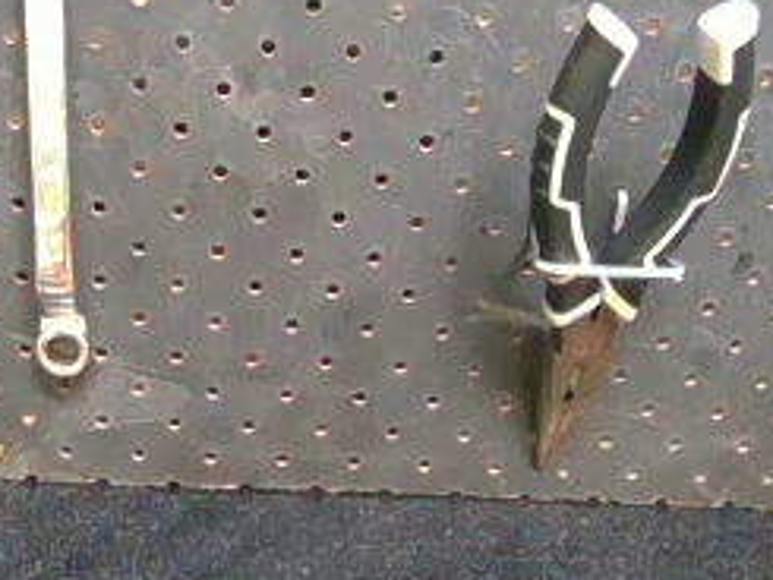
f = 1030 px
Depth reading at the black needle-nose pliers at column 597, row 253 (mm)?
339
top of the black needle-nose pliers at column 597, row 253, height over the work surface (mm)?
177
